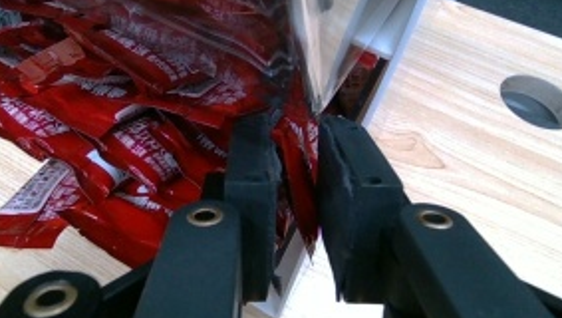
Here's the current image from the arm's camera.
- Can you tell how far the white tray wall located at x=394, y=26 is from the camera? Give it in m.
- about 0.107 metres
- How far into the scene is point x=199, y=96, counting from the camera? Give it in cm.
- about 9.1 centimetres
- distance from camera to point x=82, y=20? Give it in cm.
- about 9.8 centimetres
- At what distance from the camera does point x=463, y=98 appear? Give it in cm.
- about 28.9 centimetres
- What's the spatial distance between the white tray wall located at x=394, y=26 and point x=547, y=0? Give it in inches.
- about 71.4 inches
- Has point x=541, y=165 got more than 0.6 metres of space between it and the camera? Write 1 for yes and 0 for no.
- 0
